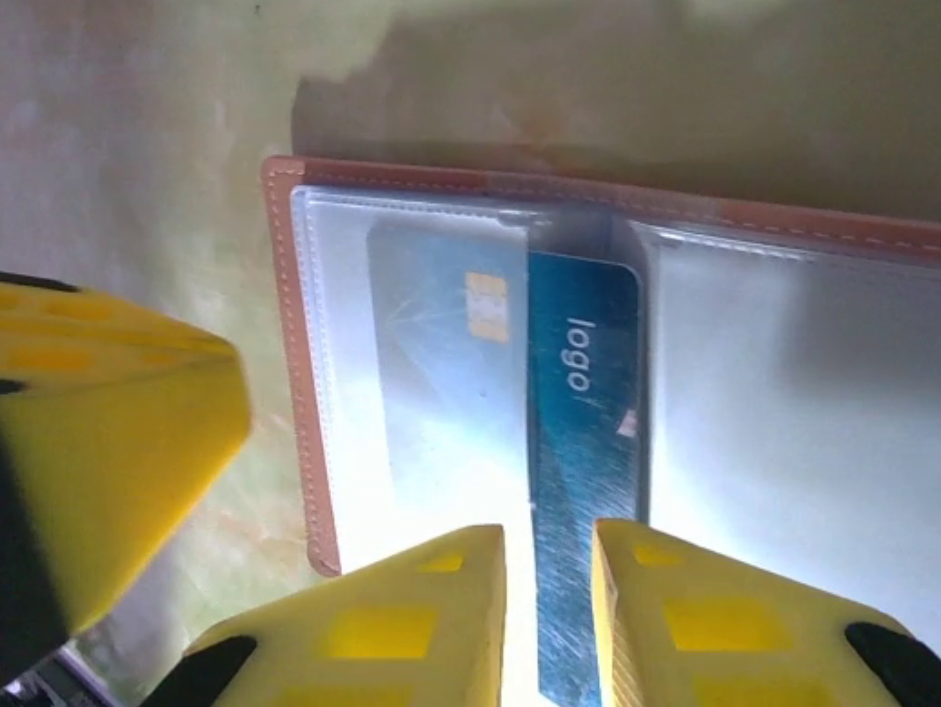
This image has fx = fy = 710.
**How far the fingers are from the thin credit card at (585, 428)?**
2.1 centimetres

